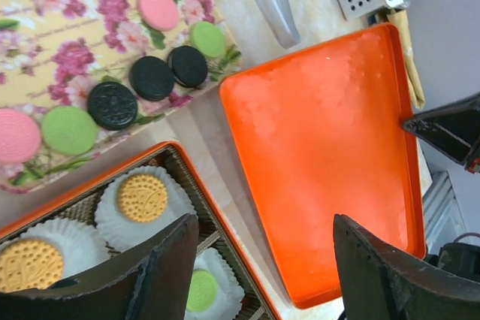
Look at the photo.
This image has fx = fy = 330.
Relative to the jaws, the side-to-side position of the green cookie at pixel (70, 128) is 0.17 m left.
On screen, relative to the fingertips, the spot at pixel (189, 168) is higher.
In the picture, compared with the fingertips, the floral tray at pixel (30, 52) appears higher.
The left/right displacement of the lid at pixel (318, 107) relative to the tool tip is 0.06 m right.
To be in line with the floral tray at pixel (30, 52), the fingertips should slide 0.20 m left.
